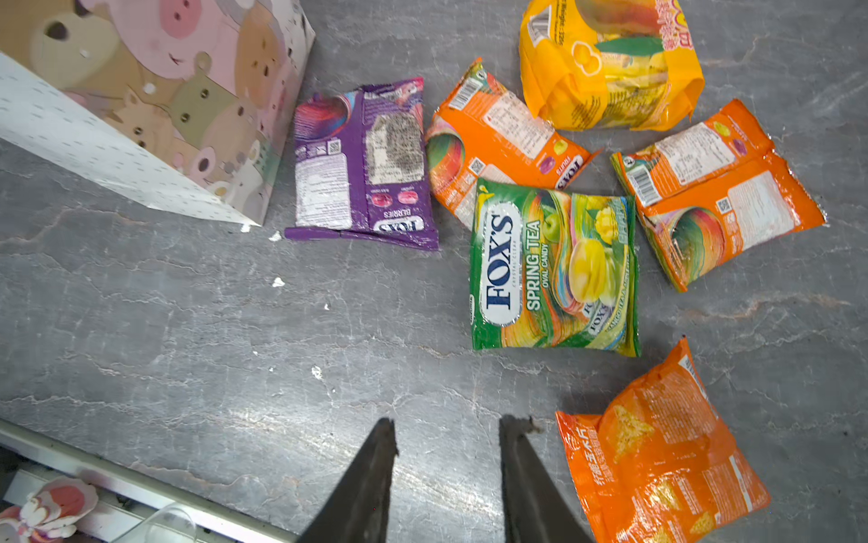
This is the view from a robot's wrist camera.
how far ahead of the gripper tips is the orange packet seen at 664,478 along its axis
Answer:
0.076 metres
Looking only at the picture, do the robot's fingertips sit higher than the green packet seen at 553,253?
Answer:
No
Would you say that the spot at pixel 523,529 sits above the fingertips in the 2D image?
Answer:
No
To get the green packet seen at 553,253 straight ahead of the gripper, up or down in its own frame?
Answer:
Down
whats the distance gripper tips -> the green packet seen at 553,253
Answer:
0.200 metres
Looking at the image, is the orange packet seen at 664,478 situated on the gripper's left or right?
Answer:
Right
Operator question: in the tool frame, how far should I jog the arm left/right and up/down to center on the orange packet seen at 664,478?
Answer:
0.168 metres to the right; 0.156 metres down
